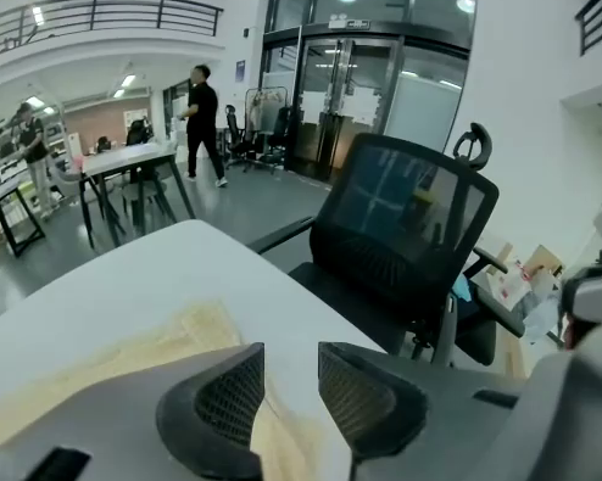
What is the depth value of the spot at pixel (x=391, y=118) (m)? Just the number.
2.324
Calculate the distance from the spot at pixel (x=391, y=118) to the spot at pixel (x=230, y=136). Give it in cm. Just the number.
266.1
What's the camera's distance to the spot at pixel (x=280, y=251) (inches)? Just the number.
62.4
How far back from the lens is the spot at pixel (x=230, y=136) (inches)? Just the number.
117.4
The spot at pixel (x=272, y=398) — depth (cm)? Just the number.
14.3
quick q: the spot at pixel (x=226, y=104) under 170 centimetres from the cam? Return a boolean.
false
